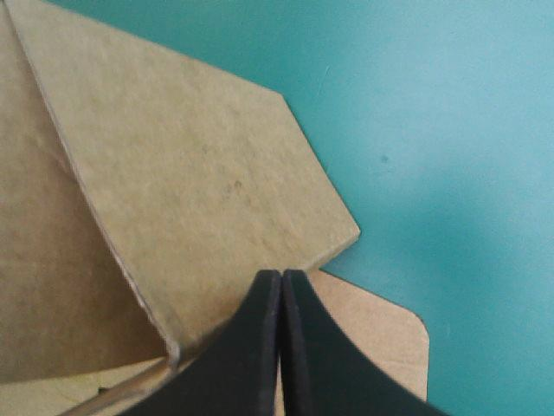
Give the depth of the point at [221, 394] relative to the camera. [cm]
6.4 cm
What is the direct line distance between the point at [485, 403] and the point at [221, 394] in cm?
22.8 cm
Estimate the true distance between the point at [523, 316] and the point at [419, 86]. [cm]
13.8 cm
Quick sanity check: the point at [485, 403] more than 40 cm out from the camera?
no
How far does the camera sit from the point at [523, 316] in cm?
22.9 cm
